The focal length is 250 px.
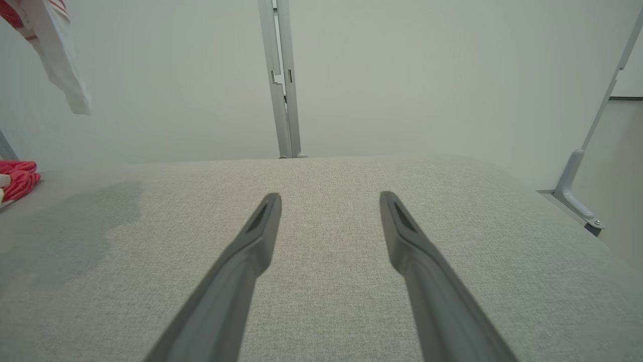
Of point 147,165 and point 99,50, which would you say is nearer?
point 147,165

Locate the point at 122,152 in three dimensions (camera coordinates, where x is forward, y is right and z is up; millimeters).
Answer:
(838, -688, 93)

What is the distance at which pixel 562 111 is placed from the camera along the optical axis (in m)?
0.76

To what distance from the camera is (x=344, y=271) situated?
247 mm

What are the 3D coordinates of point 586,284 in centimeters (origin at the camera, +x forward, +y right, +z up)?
(22.7, 25.7, -10.2)

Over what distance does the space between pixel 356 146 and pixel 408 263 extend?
77.8cm

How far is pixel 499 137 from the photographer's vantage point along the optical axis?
811 mm

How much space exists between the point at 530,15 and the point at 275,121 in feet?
2.54

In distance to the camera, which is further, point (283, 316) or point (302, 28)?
point (302, 28)

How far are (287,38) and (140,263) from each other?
652 millimetres

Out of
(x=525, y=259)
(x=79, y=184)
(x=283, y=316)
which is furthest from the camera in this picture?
(x=79, y=184)

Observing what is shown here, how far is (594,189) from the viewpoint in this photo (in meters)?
0.85

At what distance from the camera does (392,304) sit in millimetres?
217

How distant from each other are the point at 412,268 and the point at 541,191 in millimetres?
1156

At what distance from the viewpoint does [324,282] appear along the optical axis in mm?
237

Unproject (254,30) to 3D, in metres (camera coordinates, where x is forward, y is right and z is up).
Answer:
(0.667, -0.181, 0.406)

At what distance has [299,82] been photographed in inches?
29.26

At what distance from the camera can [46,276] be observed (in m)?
0.25

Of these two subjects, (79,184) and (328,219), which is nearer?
(328,219)

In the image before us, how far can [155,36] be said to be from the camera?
2.201 ft

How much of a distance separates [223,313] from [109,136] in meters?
1.03

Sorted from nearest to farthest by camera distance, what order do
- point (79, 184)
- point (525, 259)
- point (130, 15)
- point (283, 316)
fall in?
point (283, 316), point (525, 259), point (79, 184), point (130, 15)

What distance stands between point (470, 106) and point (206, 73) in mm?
807
